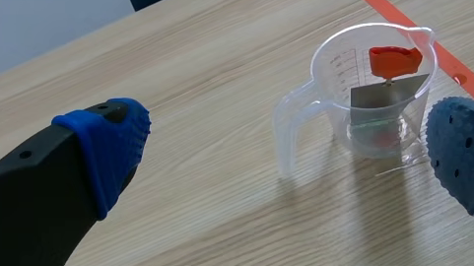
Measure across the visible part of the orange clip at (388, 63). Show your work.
Real span ≈ 2.2 cm
Opposite edges: (370, 63), (420, 63)
Span in pixels = 420 − 370 = 50 px
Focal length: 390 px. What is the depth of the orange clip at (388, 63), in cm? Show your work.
Depth = focal length × real span / span in pixels = 390 × 2.2 / 50 = 17.2 cm
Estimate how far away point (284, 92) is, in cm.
41.6
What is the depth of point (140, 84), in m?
0.487
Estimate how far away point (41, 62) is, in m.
0.580
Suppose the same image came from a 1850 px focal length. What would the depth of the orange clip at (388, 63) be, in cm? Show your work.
Depth = focal length × real span / span in pixels = 1850 × 2.2 / 50 = 81.4 cm
